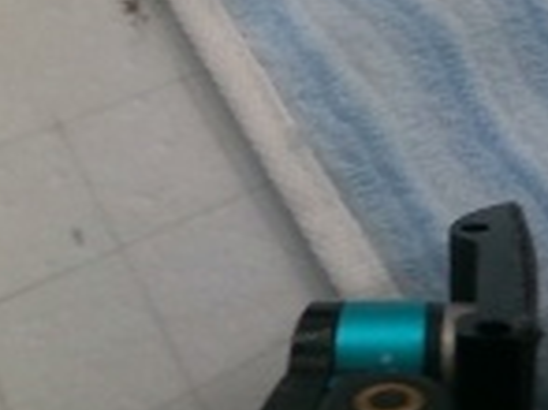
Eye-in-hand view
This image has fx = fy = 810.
range to the spot at pixel (154,180)	0.126m
depth at the spot at pixel (374,76)	0.136m
depth to the spot at pixel (482,348)	0.071m
